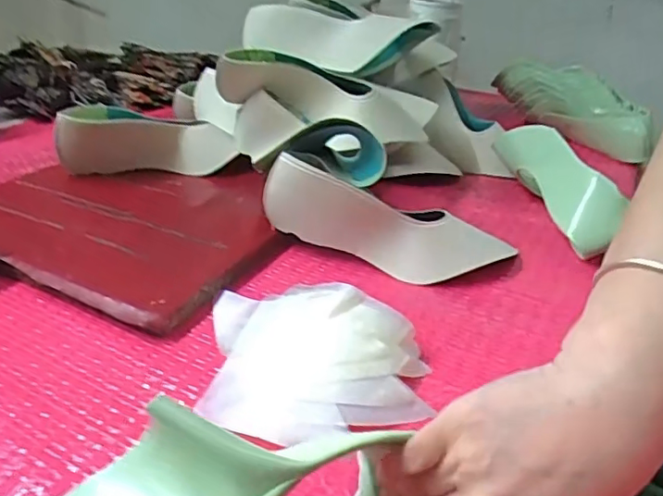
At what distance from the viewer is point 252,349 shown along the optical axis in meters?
0.417

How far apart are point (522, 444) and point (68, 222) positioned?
0.486m

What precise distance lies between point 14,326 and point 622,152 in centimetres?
85.2

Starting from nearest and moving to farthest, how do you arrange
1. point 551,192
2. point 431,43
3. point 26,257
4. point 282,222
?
point 26,257 → point 282,222 → point 551,192 → point 431,43

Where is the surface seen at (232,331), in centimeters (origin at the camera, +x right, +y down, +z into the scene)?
(-7.7, 6.6, 44.8)

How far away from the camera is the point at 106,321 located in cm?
45.1

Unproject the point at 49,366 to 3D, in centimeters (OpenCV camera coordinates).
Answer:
(-19.9, 8.4, 40.5)

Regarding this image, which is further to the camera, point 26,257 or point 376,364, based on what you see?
point 26,257

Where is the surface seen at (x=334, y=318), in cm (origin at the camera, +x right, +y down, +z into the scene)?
(0.2, 5.2, 42.3)

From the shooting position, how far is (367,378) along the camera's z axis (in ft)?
1.266

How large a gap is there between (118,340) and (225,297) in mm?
96

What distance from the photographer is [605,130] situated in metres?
0.893

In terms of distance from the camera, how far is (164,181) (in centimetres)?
66.9

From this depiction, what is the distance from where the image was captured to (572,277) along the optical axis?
56.6 centimetres

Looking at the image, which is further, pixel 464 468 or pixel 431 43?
pixel 431 43

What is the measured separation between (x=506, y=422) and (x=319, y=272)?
0.343 meters

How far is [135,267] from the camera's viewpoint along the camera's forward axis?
51.5 cm

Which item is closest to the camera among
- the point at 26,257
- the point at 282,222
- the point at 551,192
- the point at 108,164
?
the point at 26,257

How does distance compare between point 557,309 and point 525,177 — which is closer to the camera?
point 557,309

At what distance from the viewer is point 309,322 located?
42.8 centimetres

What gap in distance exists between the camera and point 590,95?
92.6cm

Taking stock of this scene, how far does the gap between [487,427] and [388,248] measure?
0.342 metres

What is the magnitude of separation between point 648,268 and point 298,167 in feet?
1.141
